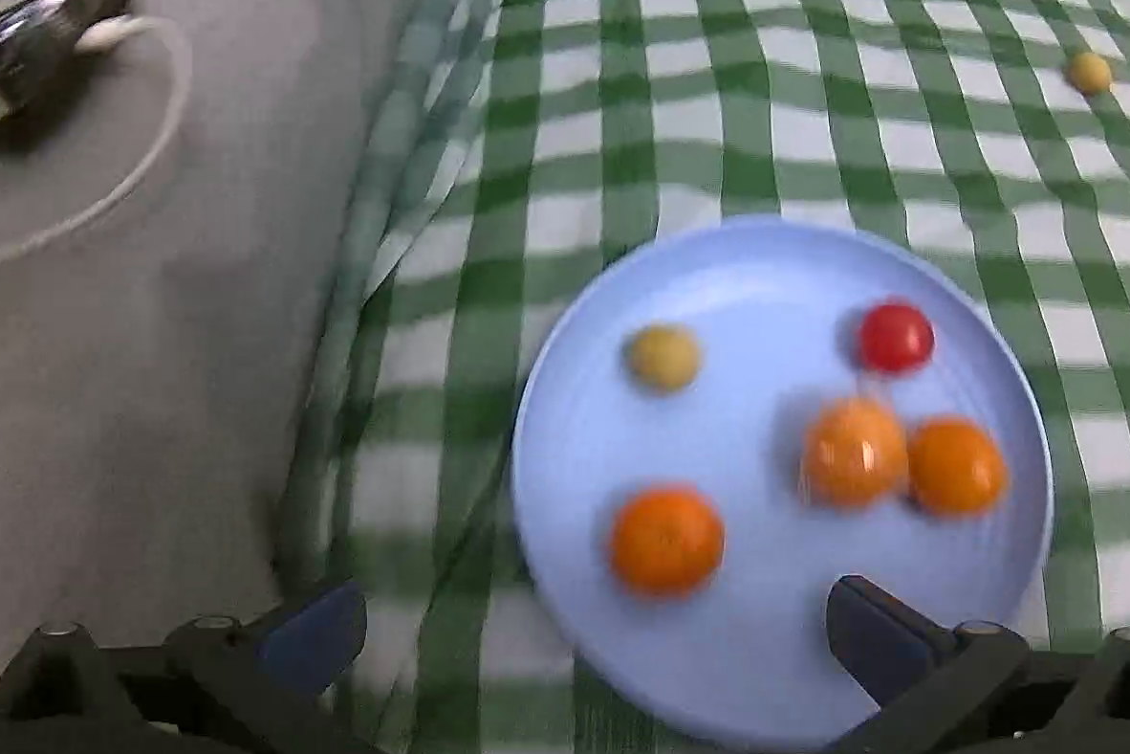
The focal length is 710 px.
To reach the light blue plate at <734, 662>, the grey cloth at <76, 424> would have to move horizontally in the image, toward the right.
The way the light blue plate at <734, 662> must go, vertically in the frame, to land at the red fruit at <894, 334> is up.
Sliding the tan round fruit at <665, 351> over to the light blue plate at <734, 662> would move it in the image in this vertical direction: down.
